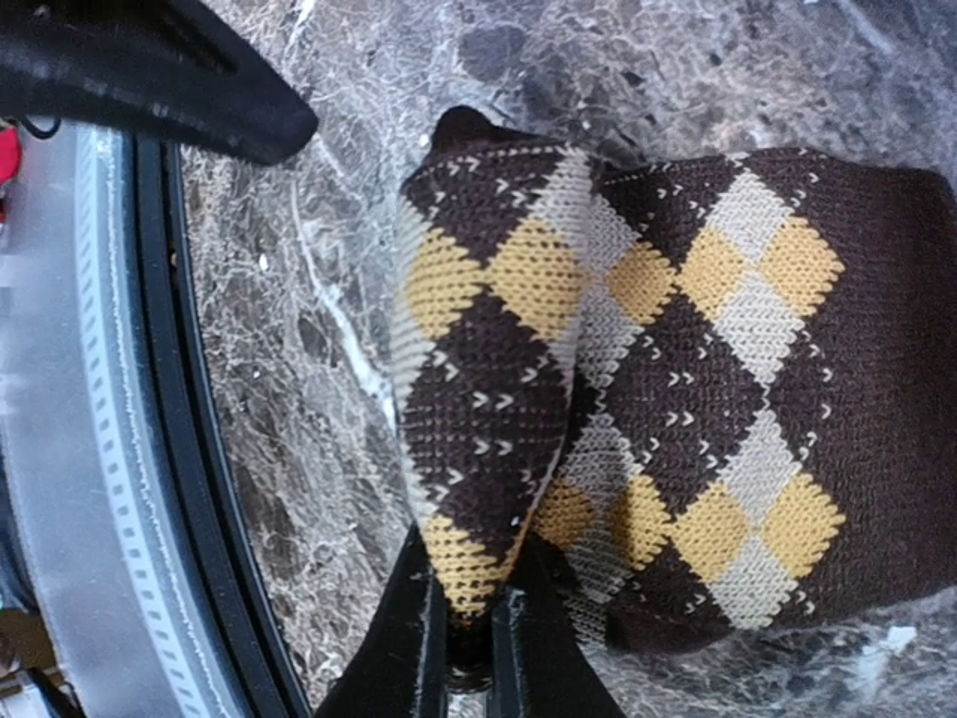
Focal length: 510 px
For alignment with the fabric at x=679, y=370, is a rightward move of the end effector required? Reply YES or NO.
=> YES
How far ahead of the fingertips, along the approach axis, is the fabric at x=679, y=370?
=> 0.013 m
